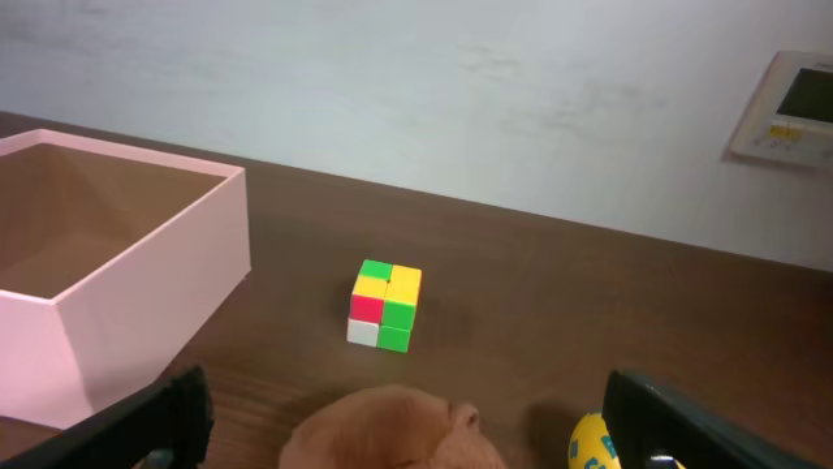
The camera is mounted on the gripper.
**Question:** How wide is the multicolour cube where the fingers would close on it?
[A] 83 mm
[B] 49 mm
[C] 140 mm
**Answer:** B

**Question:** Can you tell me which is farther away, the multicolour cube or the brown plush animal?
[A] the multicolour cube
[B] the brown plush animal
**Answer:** A

